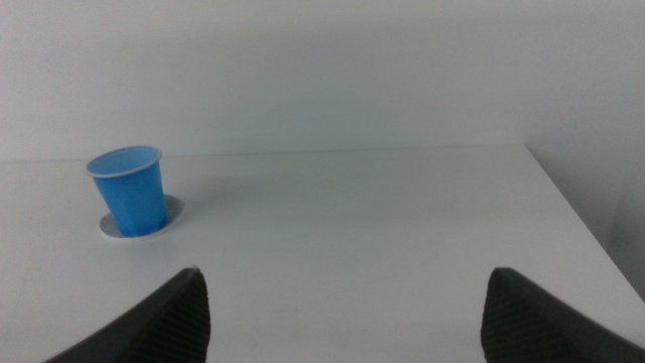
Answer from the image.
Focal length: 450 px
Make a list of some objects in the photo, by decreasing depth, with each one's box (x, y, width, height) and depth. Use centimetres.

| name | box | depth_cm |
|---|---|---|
| round silver coaster | [100, 195, 84, 47] | 53.5 |
| blue plastic cup | [87, 146, 79, 91] | 44.1 |

